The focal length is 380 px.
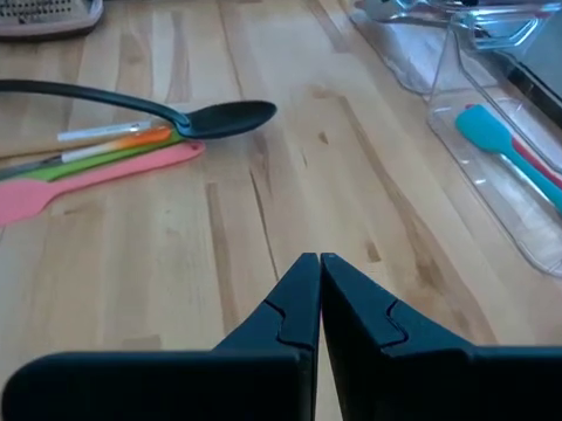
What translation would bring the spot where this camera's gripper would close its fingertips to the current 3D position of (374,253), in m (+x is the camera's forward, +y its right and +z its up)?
(0.204, 0.063, -0.017)

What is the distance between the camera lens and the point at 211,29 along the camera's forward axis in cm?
54.1

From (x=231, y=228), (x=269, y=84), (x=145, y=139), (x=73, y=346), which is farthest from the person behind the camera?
(x=269, y=84)

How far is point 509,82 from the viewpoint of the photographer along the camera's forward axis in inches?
19.11

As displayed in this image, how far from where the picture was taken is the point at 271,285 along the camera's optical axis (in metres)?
0.291

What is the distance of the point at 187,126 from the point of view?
369 millimetres

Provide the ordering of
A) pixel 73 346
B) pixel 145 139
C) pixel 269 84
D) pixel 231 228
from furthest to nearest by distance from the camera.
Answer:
pixel 269 84 > pixel 145 139 > pixel 231 228 > pixel 73 346

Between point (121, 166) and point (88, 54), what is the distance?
0.737ft

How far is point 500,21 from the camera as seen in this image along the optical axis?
1.261ft

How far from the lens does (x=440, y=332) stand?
0.207 ft

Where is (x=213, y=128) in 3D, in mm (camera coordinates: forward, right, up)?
(357, -62, 77)

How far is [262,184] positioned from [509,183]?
9.56 inches

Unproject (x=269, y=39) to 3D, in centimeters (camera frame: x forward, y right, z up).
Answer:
(53.0, -1.5, 23.9)

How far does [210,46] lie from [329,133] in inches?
8.97

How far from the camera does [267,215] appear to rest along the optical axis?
0.334m

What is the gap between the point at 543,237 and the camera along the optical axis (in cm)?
32.7

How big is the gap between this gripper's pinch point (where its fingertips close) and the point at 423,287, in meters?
0.214

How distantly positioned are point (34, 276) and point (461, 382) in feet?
1.060

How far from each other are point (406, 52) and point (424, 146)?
19.8 centimetres

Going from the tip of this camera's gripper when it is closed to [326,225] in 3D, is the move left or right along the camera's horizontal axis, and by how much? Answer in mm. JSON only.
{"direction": "right", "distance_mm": 26}

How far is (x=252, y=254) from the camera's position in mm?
308

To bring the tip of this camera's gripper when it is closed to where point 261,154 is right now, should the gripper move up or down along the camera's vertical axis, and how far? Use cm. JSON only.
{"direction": "up", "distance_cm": 7.3}

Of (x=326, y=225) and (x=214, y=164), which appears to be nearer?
(x=326, y=225)

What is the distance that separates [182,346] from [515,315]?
0.246m

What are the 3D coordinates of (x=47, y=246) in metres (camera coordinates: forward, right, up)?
(0.306, -0.185, -0.028)

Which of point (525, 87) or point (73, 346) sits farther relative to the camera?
point (525, 87)

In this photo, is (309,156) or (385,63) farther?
(385,63)
